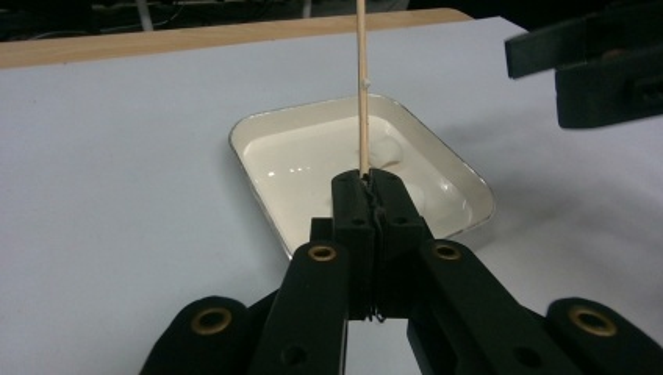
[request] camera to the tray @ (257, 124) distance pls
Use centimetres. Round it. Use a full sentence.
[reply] Measured from the camera, the tray @ (257, 124) is 26 cm away.
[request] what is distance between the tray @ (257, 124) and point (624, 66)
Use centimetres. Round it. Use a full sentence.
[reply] distance from the tray @ (257, 124) to point (624, 66) is roughly 21 cm
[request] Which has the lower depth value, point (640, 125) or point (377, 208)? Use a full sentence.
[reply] From the camera's viewpoint, the closer of point (640, 125) and point (377, 208) is point (377, 208).
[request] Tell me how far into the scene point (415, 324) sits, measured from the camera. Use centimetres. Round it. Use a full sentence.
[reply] The distance between the camera and point (415, 324) comes out to 8 cm.
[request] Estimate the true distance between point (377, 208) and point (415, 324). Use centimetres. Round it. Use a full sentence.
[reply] Point (377, 208) and point (415, 324) are 3 cm apart.
